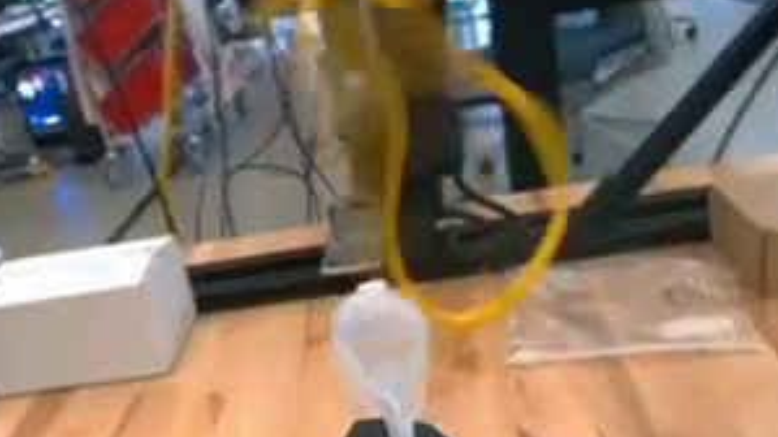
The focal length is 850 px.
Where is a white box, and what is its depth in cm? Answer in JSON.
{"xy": [76, 318], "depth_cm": 64.2}
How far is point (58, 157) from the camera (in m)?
4.289
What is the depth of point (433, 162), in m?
0.679
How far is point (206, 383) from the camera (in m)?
0.636
